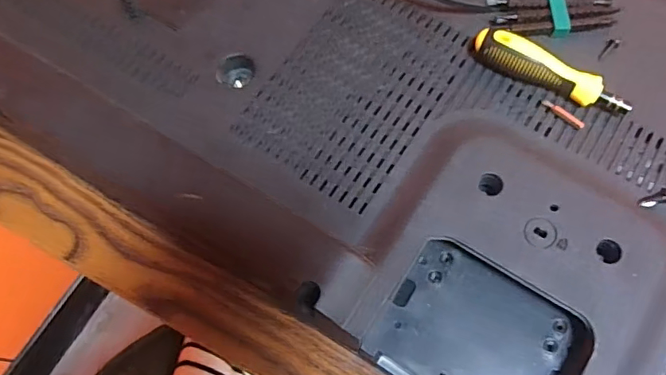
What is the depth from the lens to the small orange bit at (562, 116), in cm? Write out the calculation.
Edge pixels: (541, 101), (583, 127)
Real span across the view ≈ 2.9 cm
Apparent span = √((583 - 541)² + (127 - 101)²) = 49 px
Focal length ≈ 520 px
Depth = focal length · real span / apparent span = 520 · 2.9 / 49 = 30.8 cm
